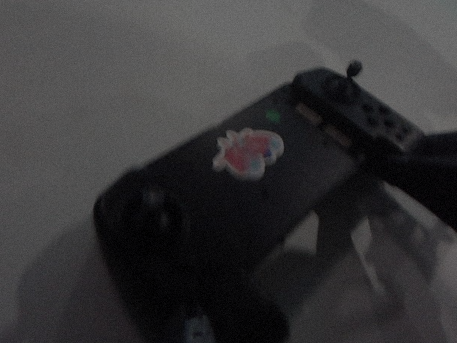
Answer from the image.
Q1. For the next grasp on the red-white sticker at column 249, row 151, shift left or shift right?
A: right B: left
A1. A: right

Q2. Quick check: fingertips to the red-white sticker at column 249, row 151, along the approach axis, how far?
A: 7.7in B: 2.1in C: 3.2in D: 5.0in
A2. D: 5.0in

